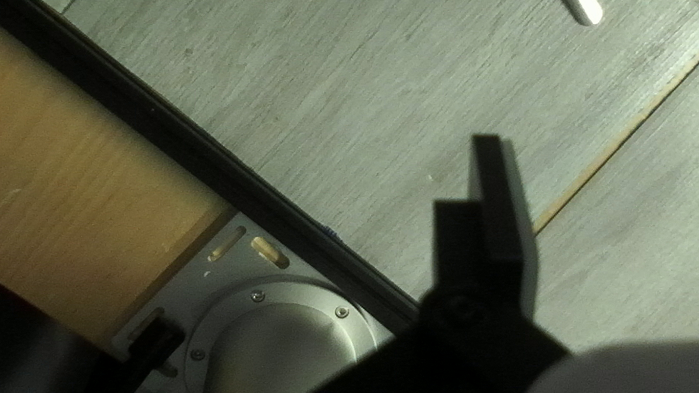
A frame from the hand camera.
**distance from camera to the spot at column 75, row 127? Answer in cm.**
47.5 cm

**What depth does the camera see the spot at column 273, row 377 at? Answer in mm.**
406 mm

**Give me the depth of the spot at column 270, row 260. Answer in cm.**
51.2 cm

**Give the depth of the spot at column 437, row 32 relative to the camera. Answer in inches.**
18.4 in

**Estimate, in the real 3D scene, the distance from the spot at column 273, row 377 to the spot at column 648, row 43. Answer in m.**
0.308 m

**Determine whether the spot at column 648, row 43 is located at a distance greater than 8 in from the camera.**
Yep

